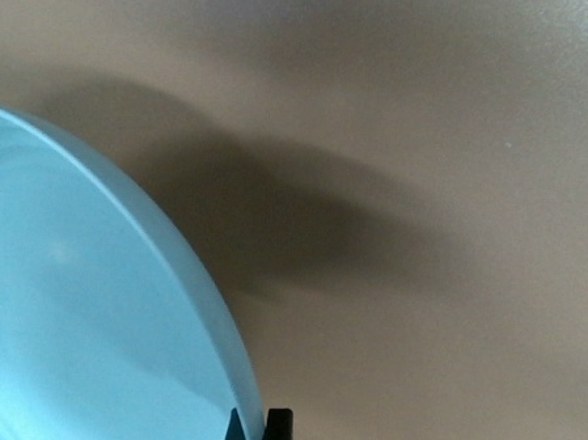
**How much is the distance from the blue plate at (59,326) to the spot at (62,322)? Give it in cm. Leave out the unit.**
0.3

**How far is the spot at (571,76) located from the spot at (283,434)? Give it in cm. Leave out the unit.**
15.3

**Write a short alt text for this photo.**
A light blue, plate-like object with a curved rim casts a soft shadow on a plain brownish surface.

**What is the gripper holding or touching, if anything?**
It appears to be gripping the rim of the light blue dish between its dark tips.

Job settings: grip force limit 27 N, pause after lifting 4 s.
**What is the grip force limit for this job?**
The grip force limit is 27 N.

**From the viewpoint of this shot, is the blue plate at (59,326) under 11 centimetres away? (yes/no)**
No.

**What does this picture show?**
It shows a close-up of part of a smooth light blue dish above a plain brown-grey surface, with dark gripper tips at the bottom edge.

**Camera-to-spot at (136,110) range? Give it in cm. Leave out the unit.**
23.0

